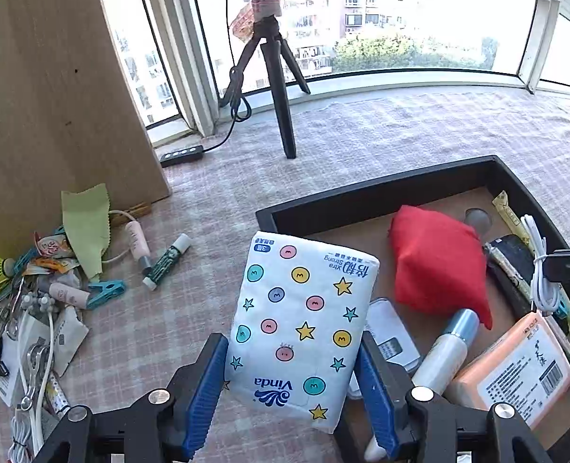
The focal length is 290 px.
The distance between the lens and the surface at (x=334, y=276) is 4.2 inches.
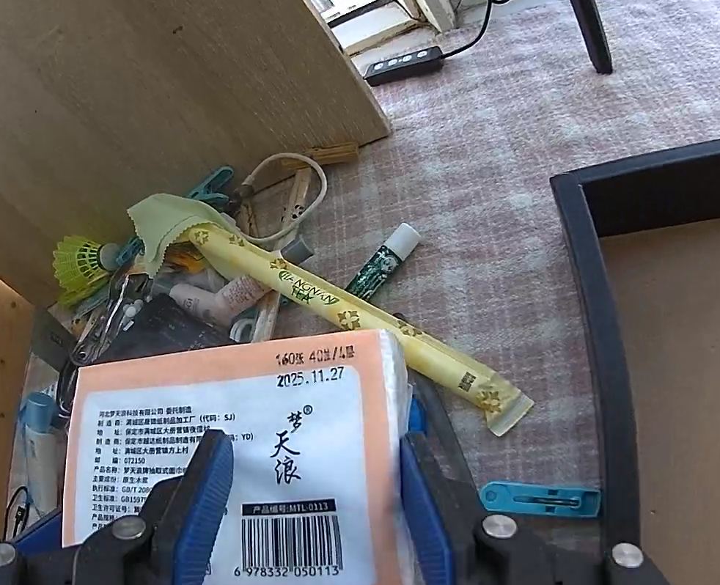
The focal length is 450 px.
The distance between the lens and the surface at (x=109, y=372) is 5.2 inches.
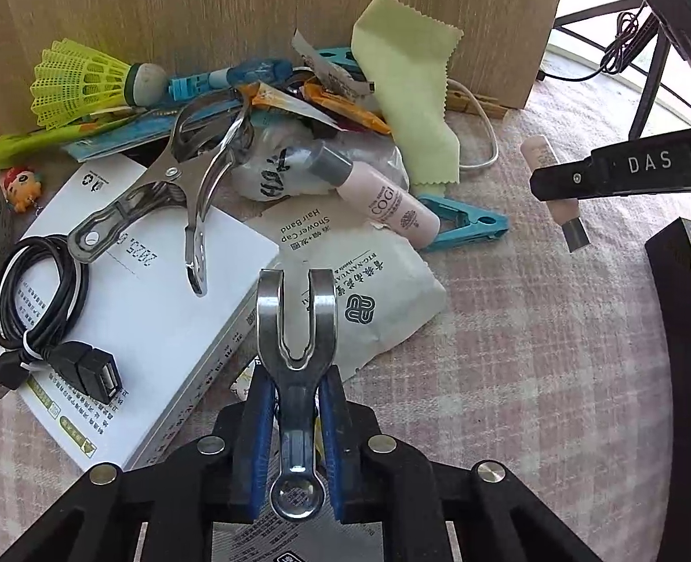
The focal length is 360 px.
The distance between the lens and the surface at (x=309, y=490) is 3.7 inches.
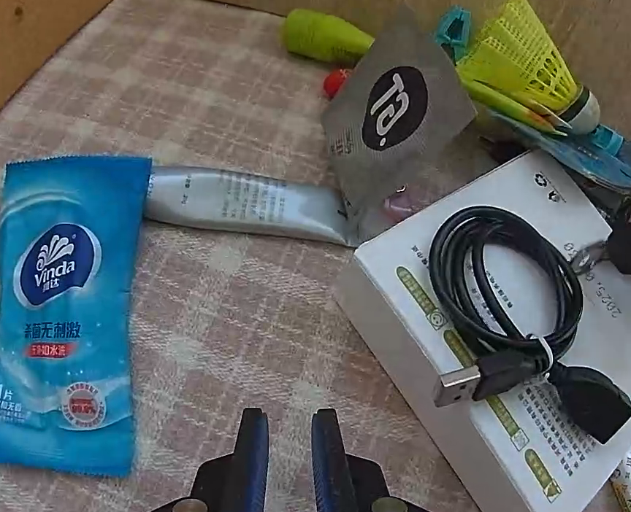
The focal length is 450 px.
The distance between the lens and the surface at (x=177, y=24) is 9.4 inches.
